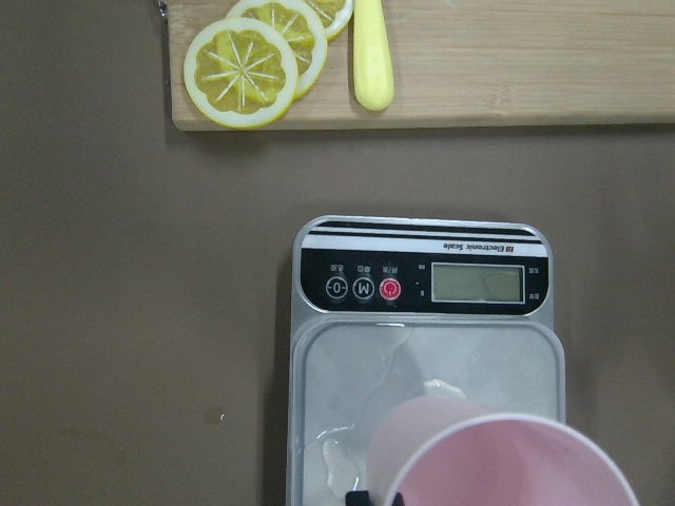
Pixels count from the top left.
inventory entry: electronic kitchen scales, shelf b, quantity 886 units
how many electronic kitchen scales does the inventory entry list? the entry lists 886 units.
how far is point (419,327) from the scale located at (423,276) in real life About 3.1 centimeters.
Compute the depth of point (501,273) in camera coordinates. About 27.4 centimeters.
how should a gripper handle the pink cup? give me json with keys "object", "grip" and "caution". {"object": "pink cup", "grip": "hold it gently by the side wall", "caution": "keep it level in case there's liquid inside, and don't squeeze hard"}
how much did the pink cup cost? can't tell from the photo.
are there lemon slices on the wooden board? yes, there are some lemon slices lying on the board.
